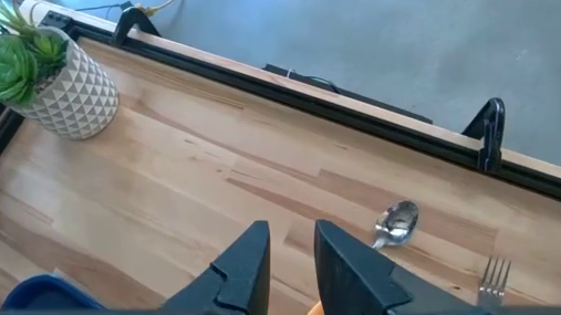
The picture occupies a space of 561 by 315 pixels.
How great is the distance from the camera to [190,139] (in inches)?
21.66

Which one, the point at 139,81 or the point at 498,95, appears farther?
the point at 498,95

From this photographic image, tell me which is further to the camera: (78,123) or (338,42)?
(338,42)

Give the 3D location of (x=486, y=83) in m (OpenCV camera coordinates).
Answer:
(0.780, -0.280, 1.416)

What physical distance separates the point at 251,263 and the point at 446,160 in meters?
0.460

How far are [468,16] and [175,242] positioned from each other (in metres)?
1.556

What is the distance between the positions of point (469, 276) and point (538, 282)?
0.071m

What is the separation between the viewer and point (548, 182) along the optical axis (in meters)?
0.440

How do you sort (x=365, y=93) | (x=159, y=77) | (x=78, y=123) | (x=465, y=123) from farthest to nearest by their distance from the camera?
1. (x=365, y=93)
2. (x=465, y=123)
3. (x=159, y=77)
4. (x=78, y=123)

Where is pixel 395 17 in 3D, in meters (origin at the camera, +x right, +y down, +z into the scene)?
(0.491, -0.602, 1.593)

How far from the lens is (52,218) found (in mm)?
539

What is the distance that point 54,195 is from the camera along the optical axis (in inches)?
21.81

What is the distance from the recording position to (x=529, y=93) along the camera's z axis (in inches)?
54.19

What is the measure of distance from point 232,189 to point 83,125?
25.9 centimetres

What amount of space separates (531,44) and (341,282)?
68.05 inches

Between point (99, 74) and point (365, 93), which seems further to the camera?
point (365, 93)

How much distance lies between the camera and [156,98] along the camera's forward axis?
1.927 feet

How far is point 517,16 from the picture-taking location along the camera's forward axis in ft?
4.937

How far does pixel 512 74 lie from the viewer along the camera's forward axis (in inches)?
55.64

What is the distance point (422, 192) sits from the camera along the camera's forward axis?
47.0cm

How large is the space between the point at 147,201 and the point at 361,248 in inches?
19.42

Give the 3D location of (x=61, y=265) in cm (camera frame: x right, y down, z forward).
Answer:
(-32.8, 16.2, 50.9)

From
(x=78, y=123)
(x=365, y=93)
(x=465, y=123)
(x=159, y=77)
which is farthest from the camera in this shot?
(x=365, y=93)
